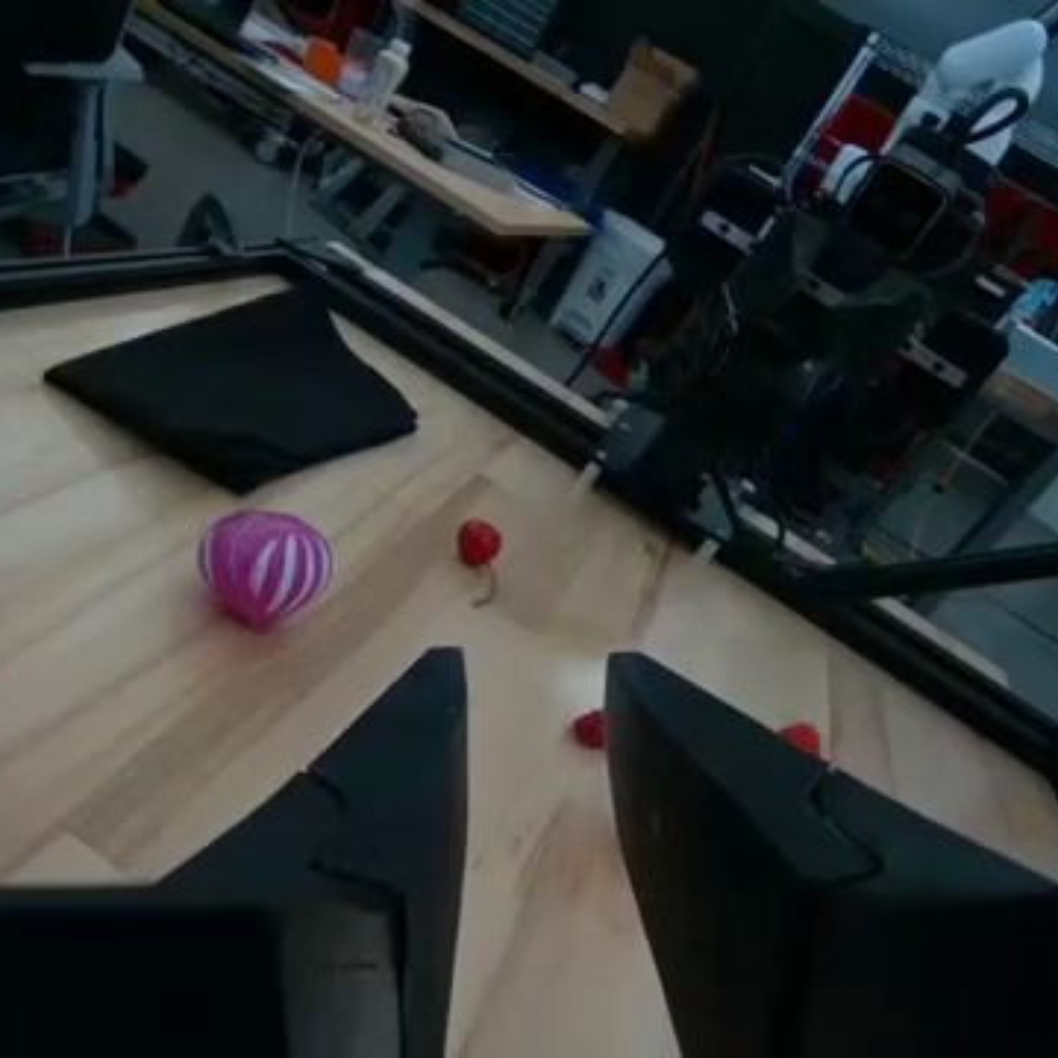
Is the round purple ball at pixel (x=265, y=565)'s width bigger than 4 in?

No.

